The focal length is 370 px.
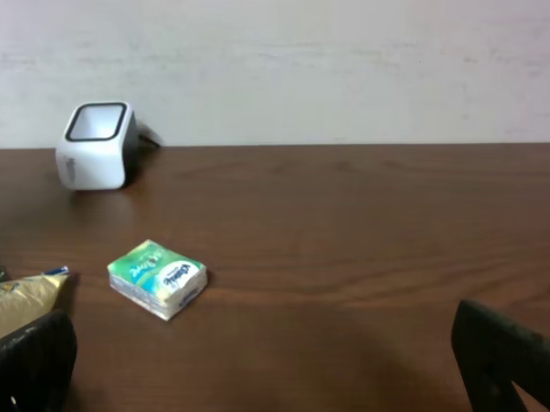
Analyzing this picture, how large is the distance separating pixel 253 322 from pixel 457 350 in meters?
0.226

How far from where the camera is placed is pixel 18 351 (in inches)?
2.74

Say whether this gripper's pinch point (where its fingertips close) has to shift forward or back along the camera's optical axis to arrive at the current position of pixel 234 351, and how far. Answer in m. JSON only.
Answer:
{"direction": "forward", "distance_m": 0.187}

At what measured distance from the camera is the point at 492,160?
55.3cm

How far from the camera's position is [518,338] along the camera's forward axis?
77 millimetres

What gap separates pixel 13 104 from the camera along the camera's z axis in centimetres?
58.1

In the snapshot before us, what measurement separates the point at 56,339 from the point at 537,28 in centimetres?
66.4

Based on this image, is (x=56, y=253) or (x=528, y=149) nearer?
(x=56, y=253)

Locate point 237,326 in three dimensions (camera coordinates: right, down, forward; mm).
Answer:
(-31, 98, 301)

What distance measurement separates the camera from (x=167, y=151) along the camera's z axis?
60.1 centimetres

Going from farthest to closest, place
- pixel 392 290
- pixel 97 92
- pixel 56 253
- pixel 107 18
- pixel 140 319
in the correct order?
pixel 97 92
pixel 107 18
pixel 56 253
pixel 392 290
pixel 140 319

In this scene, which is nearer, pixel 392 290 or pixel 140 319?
pixel 140 319

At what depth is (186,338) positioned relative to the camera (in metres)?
0.293

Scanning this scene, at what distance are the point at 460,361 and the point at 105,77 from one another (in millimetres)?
605

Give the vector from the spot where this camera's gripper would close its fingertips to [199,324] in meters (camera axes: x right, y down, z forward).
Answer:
(-0.057, 0.063, 0.209)

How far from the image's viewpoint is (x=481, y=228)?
1.347 ft

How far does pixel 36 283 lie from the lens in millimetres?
307

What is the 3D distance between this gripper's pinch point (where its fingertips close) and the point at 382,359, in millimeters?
214

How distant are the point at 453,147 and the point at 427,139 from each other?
3.9 cm

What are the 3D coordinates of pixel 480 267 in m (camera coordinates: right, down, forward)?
(0.193, 0.058, 0.359)

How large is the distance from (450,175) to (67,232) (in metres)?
0.492

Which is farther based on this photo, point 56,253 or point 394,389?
point 56,253

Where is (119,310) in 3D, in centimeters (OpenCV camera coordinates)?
(-13.5, 9.1, 31.6)

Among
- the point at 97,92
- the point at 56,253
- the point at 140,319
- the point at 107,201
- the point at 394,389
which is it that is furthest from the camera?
the point at 97,92

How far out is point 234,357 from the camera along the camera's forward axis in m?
0.277

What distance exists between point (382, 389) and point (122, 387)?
181 mm

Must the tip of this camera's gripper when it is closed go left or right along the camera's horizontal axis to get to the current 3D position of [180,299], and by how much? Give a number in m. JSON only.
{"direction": "left", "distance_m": 0.074}
